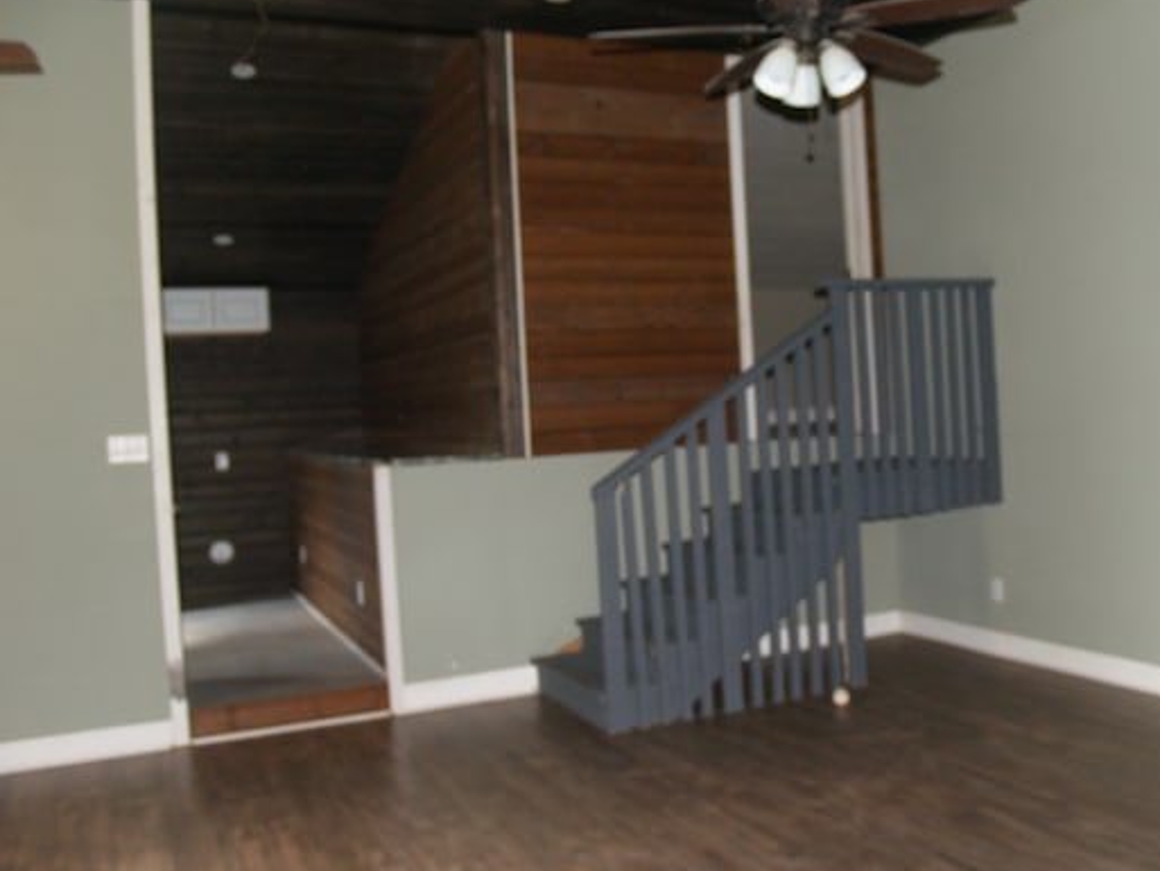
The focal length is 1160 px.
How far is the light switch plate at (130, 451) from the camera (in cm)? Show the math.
Edge pixels: (105, 449), (150, 449)
True size ≈ 19.4 cm
Size in the image = 150 − 105 = 45 px
Depth = focal length × true size ÷ size in the image = 1160 × 19.4 ÷ 45 = 500.1 cm
